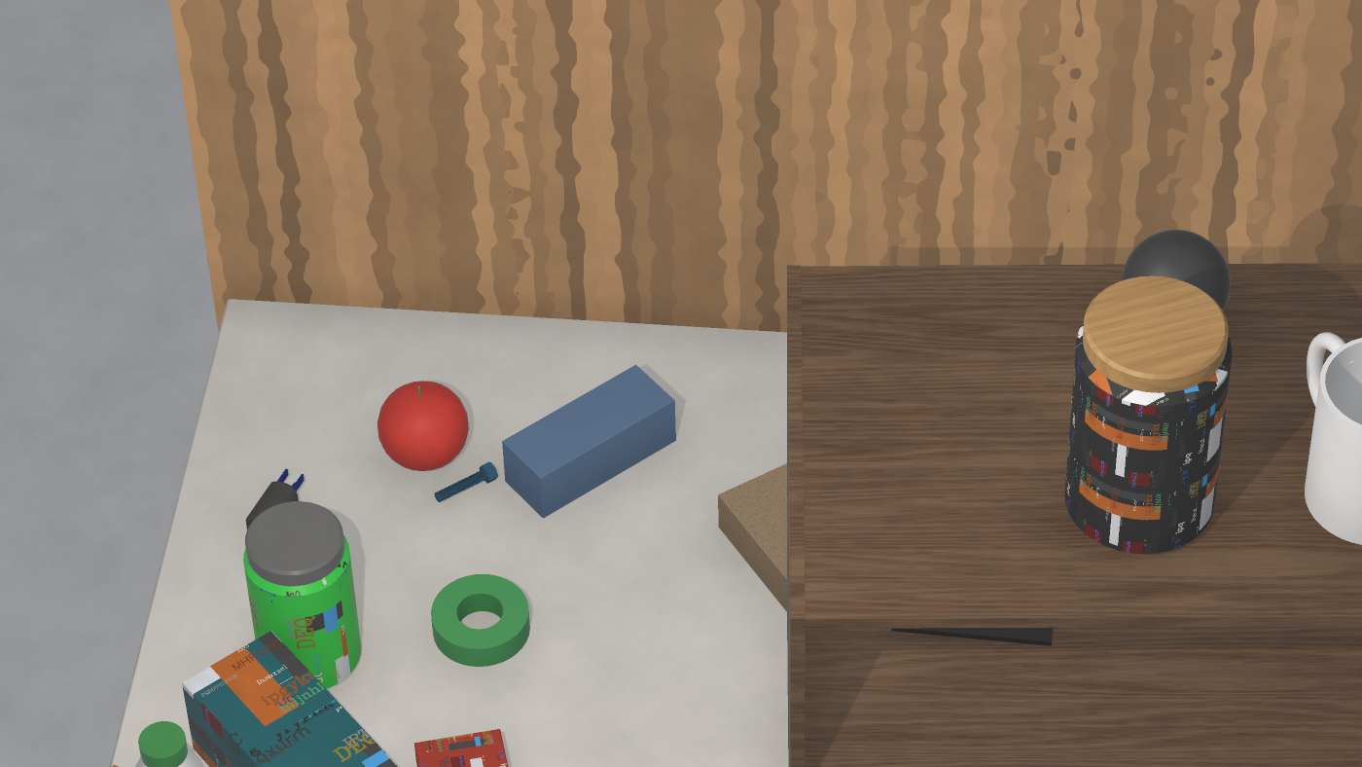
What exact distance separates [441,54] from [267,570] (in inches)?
15.58

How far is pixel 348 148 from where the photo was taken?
9.397ft

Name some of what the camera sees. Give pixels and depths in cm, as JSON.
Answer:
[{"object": "jar", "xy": [1147, 415], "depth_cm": 225.7}]

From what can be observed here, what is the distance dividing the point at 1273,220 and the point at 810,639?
52.5 cm

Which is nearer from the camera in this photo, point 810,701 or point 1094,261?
point 810,701

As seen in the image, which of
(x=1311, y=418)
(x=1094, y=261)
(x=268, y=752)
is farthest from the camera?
(x=1094, y=261)

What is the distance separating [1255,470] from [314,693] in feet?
2.132

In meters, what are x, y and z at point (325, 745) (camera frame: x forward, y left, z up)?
(2.607, 0.231, -0.235)

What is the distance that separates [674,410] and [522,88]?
0.255 metres

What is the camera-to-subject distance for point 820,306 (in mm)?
2495

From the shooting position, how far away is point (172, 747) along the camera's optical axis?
2543 millimetres

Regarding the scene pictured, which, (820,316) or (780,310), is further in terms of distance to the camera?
(780,310)

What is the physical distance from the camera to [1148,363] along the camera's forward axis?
2246mm

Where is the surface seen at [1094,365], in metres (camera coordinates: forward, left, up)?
(2.262, -0.233, 0.010)

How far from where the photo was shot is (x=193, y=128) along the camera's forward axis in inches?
112.84

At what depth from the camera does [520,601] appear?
275.7 cm

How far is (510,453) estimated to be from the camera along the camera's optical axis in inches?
111.26

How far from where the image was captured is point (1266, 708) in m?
2.482
